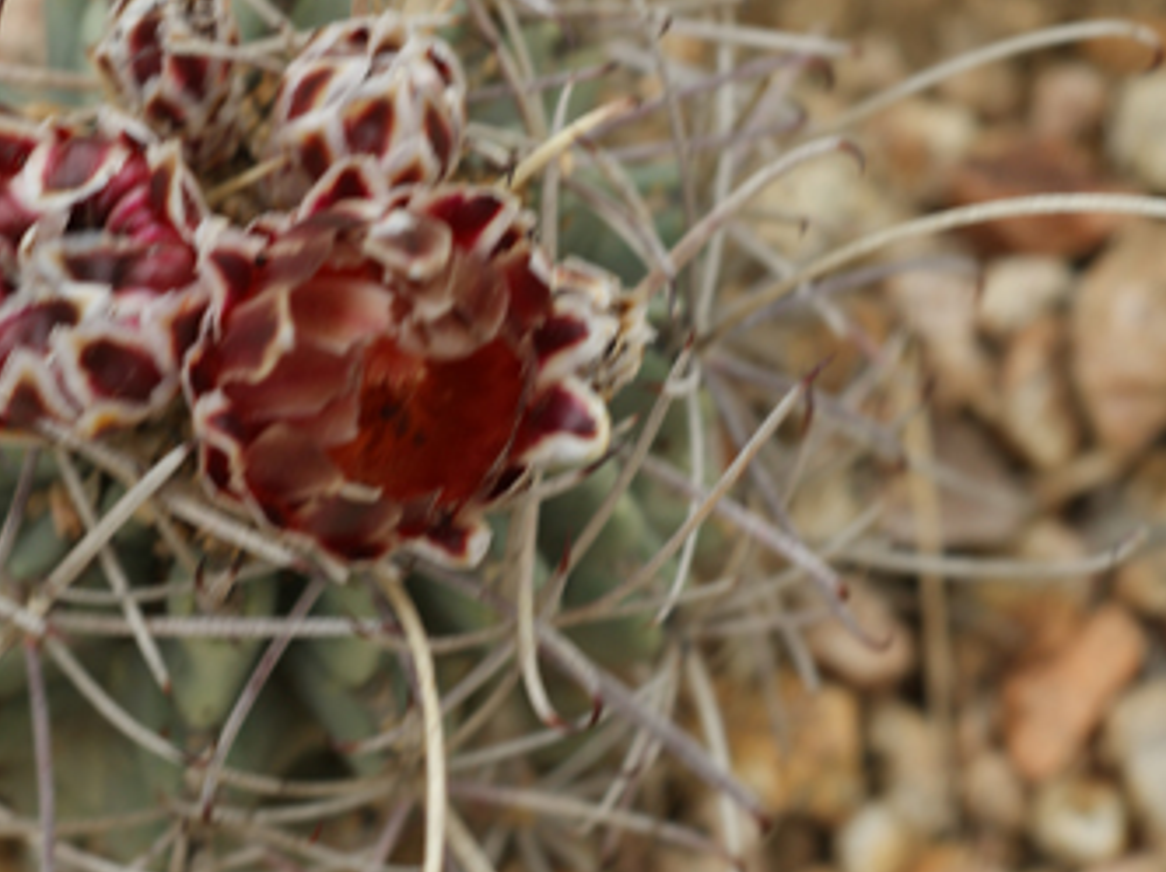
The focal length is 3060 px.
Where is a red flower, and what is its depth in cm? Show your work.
Location: (400, 365)
Endpoints: (187, 390), (642, 334)
Apparent size = √((642 − 187)² + (390 − 334)²) = 458 px
Real size ≈ 2.5 cm
Depth = focal length × real size / apparent size = 3060 × 2.5 / 458 = 16.7 cm
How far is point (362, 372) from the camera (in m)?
0.165
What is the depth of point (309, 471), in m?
0.168
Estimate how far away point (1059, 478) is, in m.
0.251
